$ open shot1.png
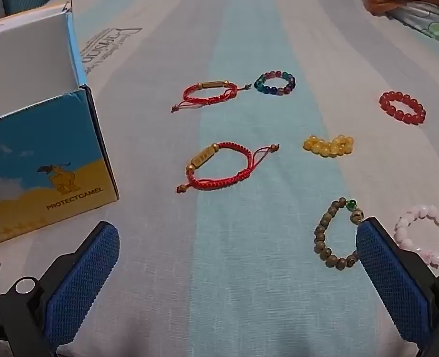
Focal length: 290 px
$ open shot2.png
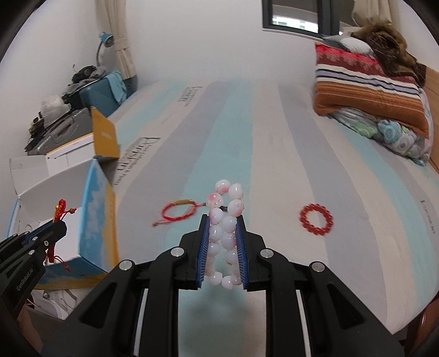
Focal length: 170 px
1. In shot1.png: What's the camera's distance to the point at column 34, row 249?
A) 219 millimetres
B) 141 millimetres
A
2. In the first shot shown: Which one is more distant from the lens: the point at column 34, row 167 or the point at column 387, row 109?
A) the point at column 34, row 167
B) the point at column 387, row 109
B
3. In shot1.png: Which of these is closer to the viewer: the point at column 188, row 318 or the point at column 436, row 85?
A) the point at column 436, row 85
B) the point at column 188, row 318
B
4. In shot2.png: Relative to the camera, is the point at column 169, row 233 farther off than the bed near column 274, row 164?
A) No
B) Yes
A
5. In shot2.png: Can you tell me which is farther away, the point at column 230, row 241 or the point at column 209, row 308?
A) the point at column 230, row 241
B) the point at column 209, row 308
B
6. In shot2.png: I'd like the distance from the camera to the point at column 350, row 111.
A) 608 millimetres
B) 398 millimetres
A
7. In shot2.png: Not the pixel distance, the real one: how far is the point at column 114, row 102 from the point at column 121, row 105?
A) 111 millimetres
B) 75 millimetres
A
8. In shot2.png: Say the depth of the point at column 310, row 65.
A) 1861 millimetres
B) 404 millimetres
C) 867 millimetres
C
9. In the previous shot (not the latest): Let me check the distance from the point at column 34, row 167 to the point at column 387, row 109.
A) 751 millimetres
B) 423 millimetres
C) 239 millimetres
B
